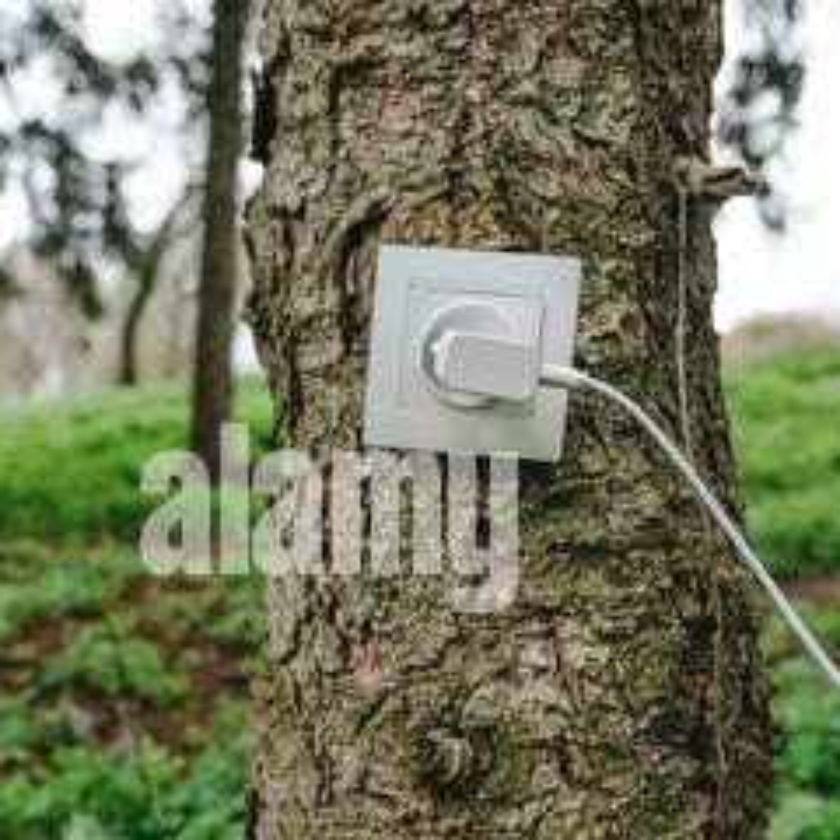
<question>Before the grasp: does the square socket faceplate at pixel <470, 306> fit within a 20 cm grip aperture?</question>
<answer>yes</answer>
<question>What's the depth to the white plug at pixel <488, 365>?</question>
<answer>approx. 45.7 cm</answer>
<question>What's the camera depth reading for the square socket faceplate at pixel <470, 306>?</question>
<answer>approx. 47.4 cm</answer>
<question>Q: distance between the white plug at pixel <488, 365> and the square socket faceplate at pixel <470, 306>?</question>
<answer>approx. 3.3 cm</answer>
